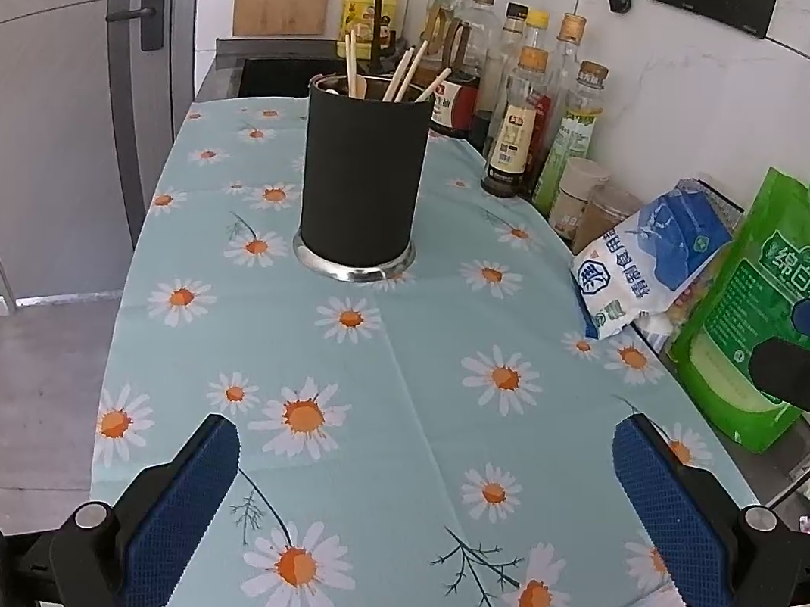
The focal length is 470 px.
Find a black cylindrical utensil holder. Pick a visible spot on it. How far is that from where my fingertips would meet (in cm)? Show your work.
Where the fingertips would meet: pixel (429, 412), depth ~ 13.1 cm
Black cylindrical utensil holder: pixel (366, 147), depth ~ 35.2 cm
Forward = object depth - fingertip depth = 35.2 - 13.1 = 22.1 cm
Right of the fingertips ~ -5.0 cm
Down from the fingertips ~ -14.6 cm
Straight-line distance = sqrt(forward**2 + right**2 + down**2) = sqrt(22.1**2 + (-5.0)**2 + (-14.6)**2) = 27.0 cm
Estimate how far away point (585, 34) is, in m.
0.54
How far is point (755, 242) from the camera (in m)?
0.33
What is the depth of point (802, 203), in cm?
28.1
